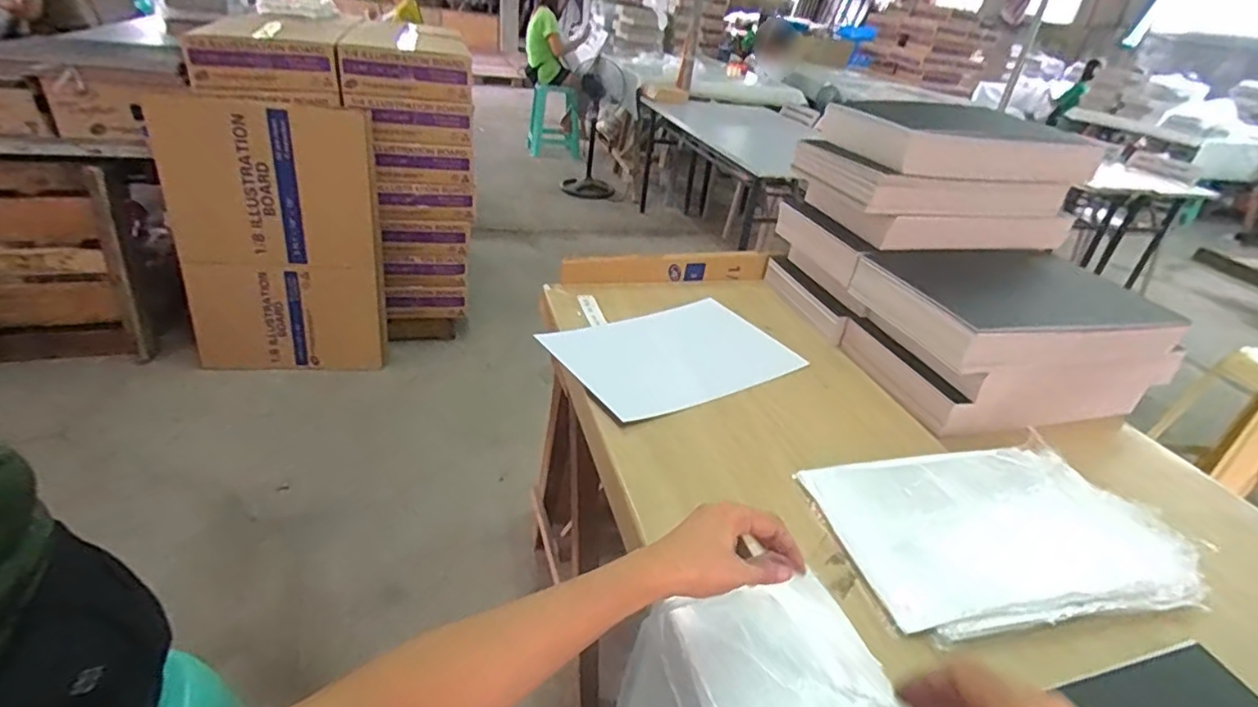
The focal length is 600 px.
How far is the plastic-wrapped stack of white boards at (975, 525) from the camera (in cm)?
68.6
